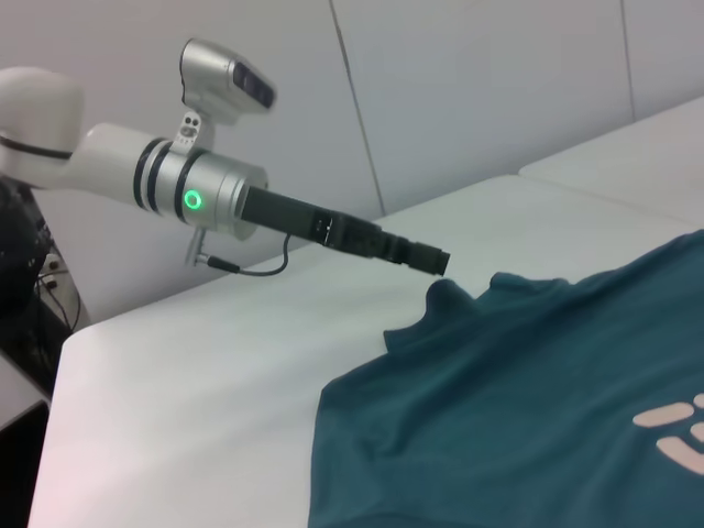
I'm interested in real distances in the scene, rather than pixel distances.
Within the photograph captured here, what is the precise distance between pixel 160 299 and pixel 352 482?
1.719ft

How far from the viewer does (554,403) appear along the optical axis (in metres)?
0.413

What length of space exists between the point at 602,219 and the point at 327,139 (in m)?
0.363

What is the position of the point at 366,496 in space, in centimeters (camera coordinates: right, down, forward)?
(0.5, 13.4, 39.0)

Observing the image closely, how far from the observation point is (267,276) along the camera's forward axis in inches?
31.14

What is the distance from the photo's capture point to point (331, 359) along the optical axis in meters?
0.561

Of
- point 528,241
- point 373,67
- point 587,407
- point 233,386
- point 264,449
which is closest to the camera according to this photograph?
point 587,407

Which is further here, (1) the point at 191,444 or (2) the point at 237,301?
(2) the point at 237,301

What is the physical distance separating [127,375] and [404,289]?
11.02 inches

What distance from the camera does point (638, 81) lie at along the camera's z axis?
37.28 inches

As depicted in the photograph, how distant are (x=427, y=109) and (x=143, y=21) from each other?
36.2 cm

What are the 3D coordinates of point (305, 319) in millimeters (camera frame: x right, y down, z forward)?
(-52, 51, 649)

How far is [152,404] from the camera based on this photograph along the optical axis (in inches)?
22.75

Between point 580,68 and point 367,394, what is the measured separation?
63.3 centimetres

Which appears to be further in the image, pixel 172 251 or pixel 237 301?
pixel 172 251

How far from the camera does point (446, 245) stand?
71.9 cm

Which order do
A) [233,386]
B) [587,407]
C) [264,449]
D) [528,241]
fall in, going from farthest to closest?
1. [528,241]
2. [233,386]
3. [264,449]
4. [587,407]

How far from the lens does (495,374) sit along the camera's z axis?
0.464 m

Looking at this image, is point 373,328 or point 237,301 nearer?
point 373,328

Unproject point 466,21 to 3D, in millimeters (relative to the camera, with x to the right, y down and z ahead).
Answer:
(138, -313, 854)

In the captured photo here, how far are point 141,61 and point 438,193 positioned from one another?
0.415 meters

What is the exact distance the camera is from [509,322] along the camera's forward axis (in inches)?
20.52

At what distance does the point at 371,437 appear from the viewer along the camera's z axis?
0.444 metres
